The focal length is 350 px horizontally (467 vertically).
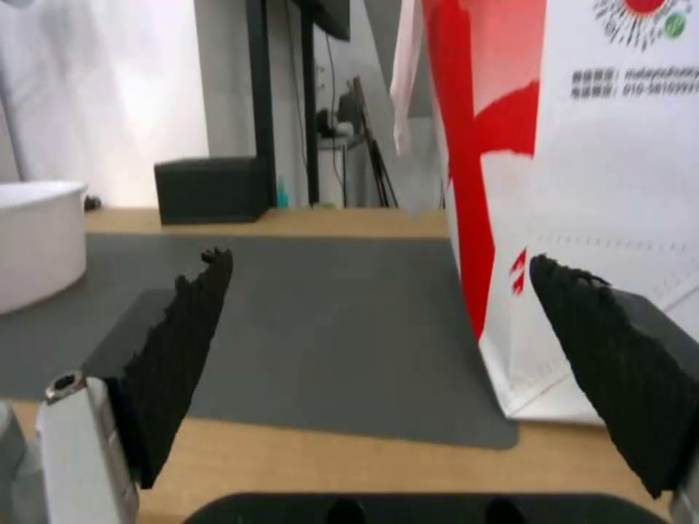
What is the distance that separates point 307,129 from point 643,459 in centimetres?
147.1

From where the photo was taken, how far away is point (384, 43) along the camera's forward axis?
1808 mm

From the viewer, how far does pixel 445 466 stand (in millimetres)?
232

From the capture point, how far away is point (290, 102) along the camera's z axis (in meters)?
1.429

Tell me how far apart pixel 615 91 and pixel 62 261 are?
57.3 centimetres

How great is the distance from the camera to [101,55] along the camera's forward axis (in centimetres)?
84.2

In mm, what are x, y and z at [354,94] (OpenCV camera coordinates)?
(22, -954, 2706)

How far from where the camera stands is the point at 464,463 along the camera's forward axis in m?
0.233

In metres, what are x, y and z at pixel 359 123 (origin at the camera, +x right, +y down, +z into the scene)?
(0.061, -0.788, 2.698)

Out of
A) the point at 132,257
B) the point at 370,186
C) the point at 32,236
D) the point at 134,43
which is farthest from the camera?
the point at 370,186

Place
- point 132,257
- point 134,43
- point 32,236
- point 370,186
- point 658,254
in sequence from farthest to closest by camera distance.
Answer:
point 370,186
point 134,43
point 132,257
point 32,236
point 658,254

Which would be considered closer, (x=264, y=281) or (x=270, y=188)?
(x=264, y=281)

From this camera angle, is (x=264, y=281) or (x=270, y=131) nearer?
(x=264, y=281)

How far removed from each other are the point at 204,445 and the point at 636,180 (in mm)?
301

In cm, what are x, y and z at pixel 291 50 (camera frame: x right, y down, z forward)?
(-24.2, -63.8, 142.2)

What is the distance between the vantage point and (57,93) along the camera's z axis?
874mm

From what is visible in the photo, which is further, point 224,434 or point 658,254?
point 224,434

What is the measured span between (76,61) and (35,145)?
0.215 m

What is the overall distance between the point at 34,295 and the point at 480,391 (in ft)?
1.647

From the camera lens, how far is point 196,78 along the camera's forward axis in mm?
827

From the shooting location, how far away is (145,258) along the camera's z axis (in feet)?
1.855

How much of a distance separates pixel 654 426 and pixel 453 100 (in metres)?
0.192

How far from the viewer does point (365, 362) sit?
328 mm
